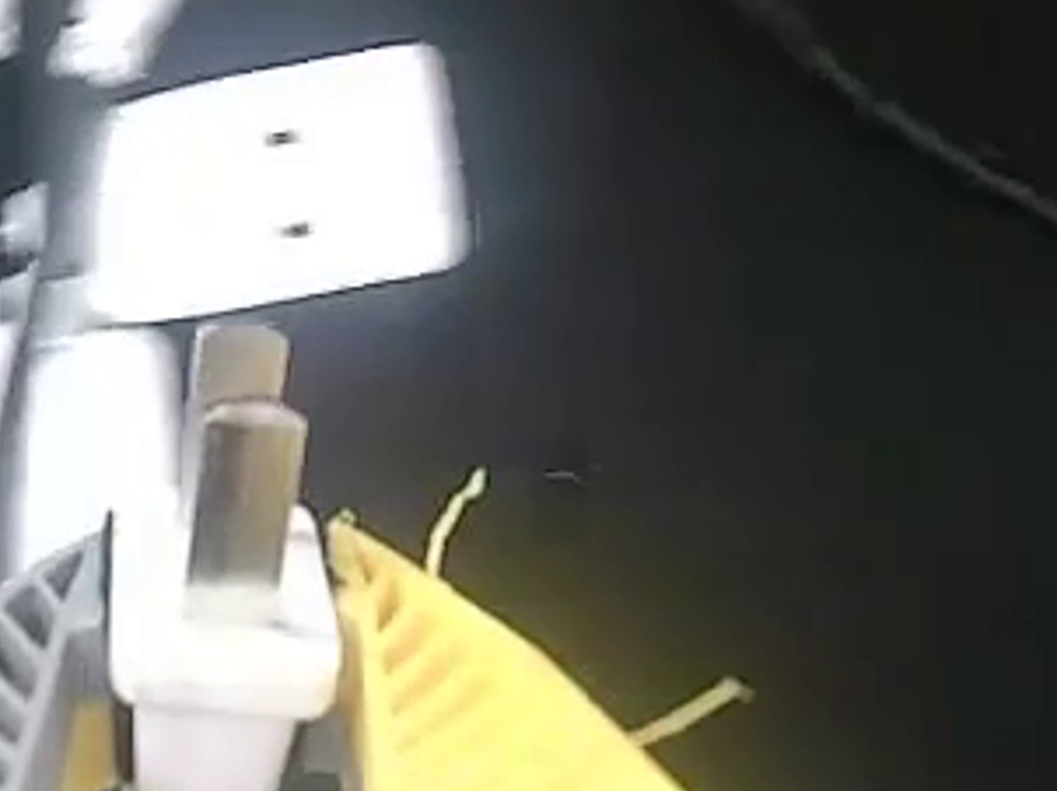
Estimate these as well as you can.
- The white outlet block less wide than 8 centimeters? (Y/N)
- Y
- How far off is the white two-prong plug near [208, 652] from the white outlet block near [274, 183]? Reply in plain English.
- Just about 10.7 centimeters.
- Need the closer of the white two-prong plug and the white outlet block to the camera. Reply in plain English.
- The closer one is the white two-prong plug.
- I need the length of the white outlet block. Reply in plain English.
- It's about 5.2 centimeters long.
